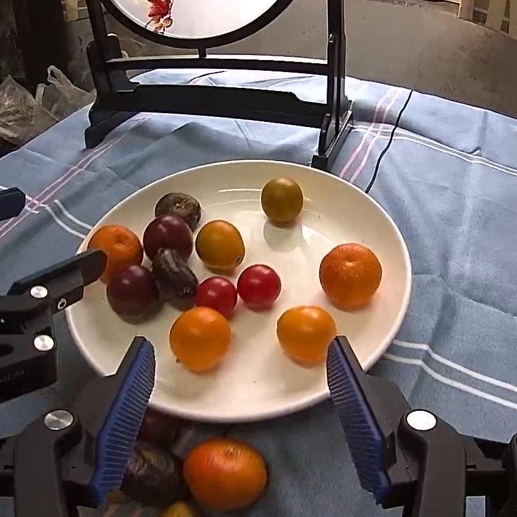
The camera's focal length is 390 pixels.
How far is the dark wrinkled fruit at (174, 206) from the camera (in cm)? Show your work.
Actual size ≈ 4.1 cm
Opposite edges: (159, 200), (200, 216)
Size in pixels = sqrt((200 - 159)^2 + (216 - 200)^2) = 44 px
Depth = focal length * actual size / size in pixels = 390 * 4.1 / 44 = 36.3 cm
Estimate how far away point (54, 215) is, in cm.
38.3
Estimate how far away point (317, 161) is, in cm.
40.4
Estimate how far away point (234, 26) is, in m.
0.406
